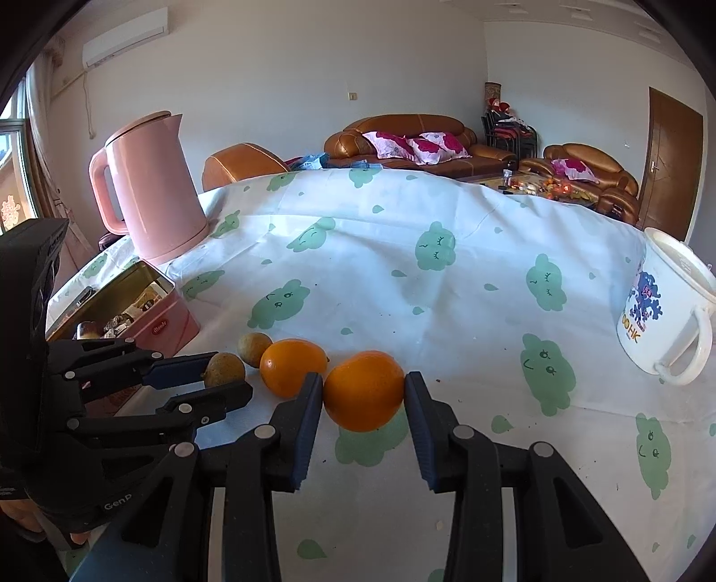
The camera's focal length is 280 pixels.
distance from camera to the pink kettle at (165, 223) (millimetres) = 315
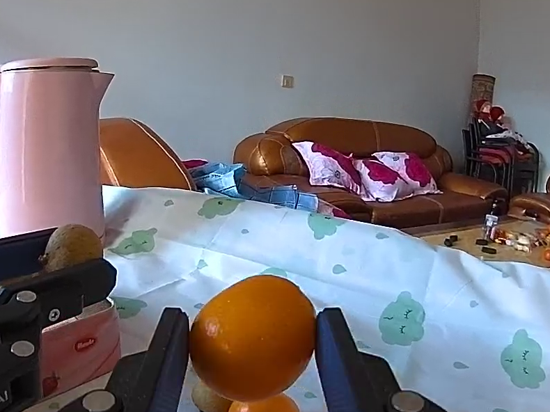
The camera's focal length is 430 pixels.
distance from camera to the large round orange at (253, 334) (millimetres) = 110
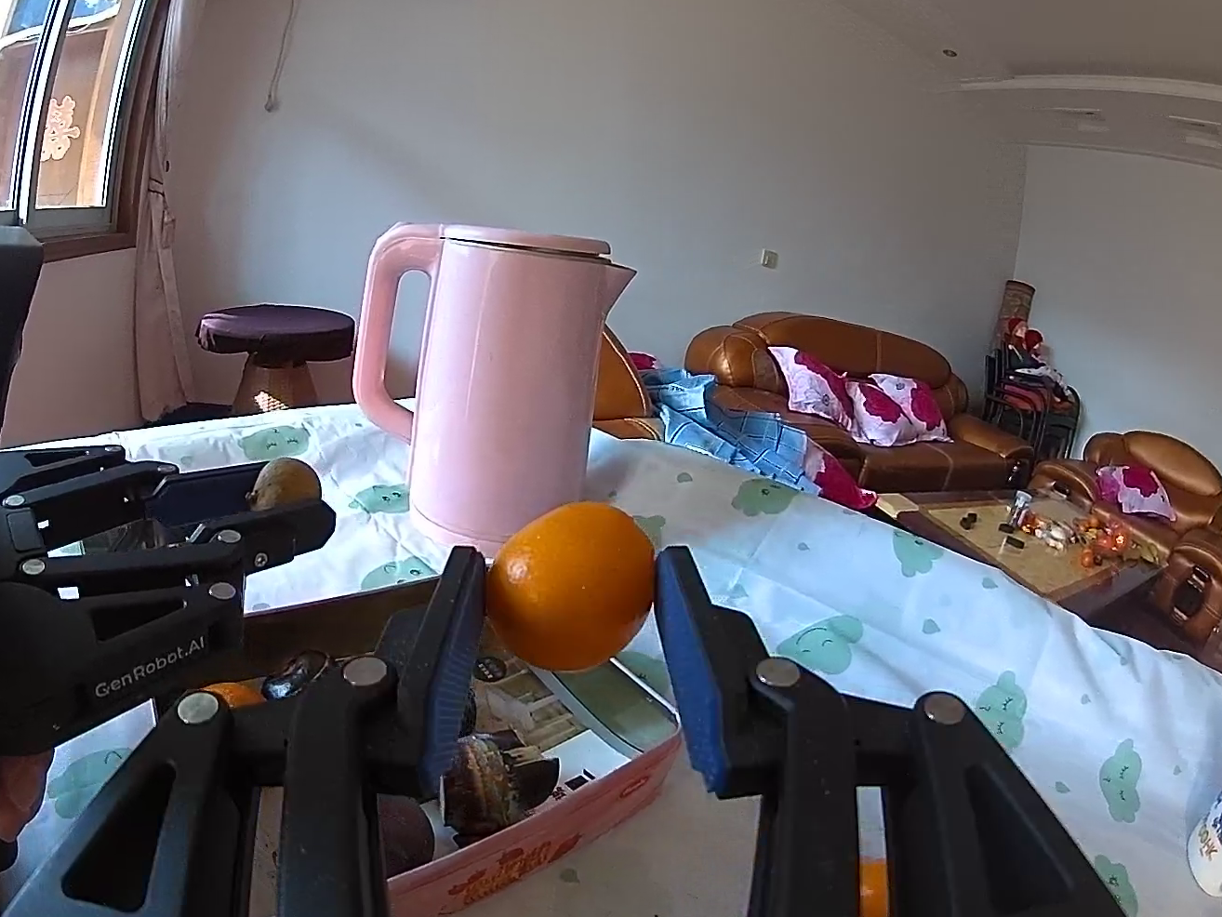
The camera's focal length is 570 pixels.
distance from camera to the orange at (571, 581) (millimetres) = 110
